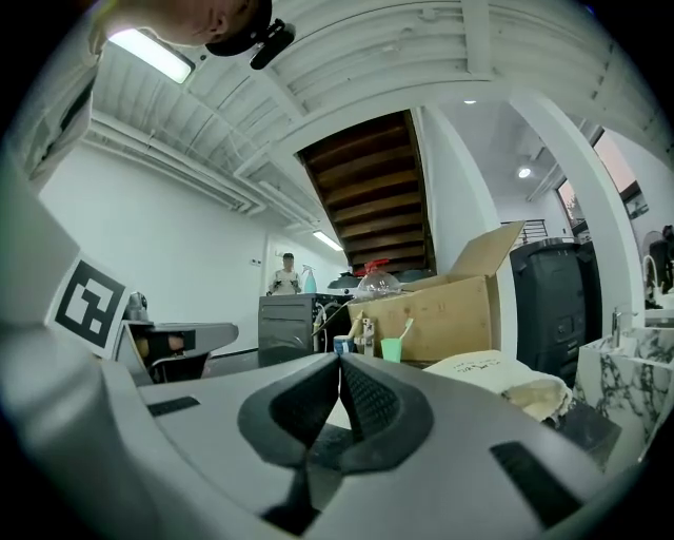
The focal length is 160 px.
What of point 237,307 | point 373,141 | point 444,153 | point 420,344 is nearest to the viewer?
point 420,344

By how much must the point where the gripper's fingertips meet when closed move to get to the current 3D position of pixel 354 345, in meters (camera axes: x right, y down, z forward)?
(0.064, 0.225, 0.486)

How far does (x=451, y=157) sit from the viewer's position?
84.3 centimetres

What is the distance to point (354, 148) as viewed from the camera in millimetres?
1458

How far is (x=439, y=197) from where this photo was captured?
1.45m

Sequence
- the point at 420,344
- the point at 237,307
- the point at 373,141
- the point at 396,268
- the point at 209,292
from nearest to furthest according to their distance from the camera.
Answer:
the point at 420,344
the point at 373,141
the point at 209,292
the point at 237,307
the point at 396,268

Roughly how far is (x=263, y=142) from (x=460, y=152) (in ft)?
6.49

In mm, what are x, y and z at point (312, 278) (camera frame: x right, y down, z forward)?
(-178, 30, 1017)

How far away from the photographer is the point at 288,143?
1.32m

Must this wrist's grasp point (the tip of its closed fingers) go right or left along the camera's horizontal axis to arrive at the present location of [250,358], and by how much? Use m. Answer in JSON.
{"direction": "left", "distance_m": 0.362}

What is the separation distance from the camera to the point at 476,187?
67.4 centimetres

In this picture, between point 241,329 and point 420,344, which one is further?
point 241,329

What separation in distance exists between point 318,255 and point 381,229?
2.24 metres

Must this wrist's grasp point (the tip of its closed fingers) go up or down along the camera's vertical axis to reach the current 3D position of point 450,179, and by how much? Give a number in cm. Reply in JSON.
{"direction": "up", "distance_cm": 80.2}

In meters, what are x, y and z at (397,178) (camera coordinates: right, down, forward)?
(0.664, -1.102, 1.616)

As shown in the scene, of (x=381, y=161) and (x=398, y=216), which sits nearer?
(x=381, y=161)

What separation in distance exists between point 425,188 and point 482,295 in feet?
6.40

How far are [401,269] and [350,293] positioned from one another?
1.31 metres

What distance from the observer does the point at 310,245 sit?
3767 millimetres

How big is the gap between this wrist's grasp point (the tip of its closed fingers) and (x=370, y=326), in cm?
50.3

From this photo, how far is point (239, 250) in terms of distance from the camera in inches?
87.43

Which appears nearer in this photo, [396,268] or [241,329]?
[241,329]

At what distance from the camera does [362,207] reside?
1.99 meters

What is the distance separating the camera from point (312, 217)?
111.33 inches

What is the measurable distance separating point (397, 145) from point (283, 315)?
199.6 centimetres

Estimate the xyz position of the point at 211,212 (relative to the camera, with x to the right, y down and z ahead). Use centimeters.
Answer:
(-184.0, -88.5, 182.7)

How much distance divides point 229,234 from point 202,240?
41.7cm
